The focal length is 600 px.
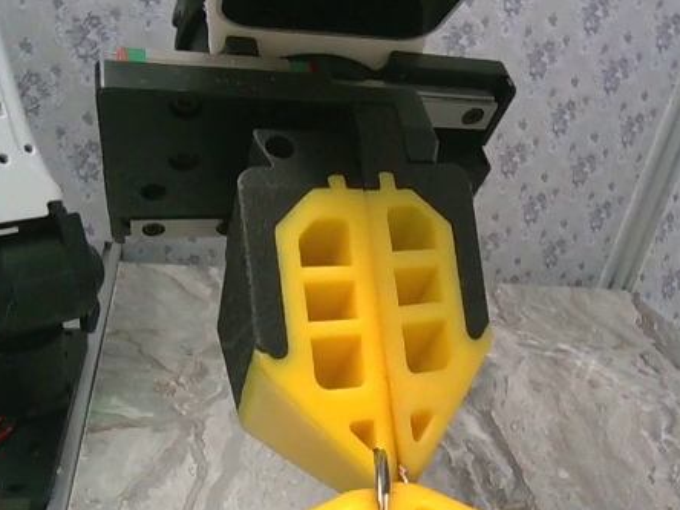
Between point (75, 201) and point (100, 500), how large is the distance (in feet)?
1.362

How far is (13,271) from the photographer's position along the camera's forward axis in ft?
1.201

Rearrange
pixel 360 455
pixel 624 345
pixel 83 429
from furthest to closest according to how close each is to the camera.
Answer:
pixel 624 345 → pixel 83 429 → pixel 360 455

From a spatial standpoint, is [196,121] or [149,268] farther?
[149,268]

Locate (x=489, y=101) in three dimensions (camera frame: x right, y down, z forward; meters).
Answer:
(0.040, -0.041, 0.161)

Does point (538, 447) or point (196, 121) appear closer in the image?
point (196, 121)

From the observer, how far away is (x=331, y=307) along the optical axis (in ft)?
0.397

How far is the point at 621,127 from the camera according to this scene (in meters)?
0.824

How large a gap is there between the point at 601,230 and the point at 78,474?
77.6cm

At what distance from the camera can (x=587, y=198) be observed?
860mm

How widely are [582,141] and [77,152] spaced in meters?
0.642

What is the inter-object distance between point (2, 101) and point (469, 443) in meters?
0.414

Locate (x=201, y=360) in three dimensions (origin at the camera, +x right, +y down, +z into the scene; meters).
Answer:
(-0.122, 0.094, 0.533)

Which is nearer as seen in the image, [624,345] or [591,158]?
[624,345]

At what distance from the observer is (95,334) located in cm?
54.6

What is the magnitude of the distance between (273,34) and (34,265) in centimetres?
30.1

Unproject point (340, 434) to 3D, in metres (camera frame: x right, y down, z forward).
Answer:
(0.000, 0.033, 0.110)

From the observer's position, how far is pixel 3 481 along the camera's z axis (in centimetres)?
37.1

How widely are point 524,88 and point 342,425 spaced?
2.435 feet

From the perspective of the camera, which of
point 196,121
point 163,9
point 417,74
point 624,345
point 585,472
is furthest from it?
point 624,345

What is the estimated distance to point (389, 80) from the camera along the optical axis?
6.14 inches

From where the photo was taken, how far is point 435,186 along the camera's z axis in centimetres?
13.2

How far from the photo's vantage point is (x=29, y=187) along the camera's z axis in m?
0.383
